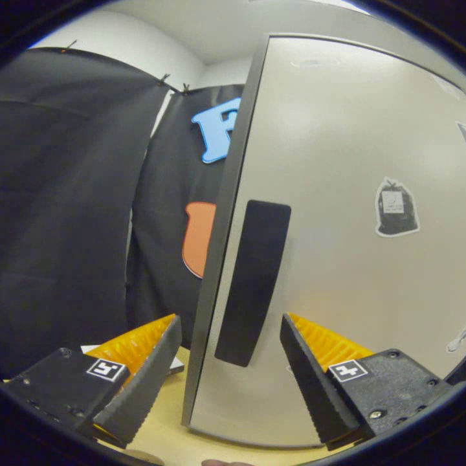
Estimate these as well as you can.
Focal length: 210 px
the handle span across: 2.7 centimetres
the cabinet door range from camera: 12.8 centimetres
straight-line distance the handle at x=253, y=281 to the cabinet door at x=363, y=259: 8.4 centimetres
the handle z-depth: 12.8 centimetres
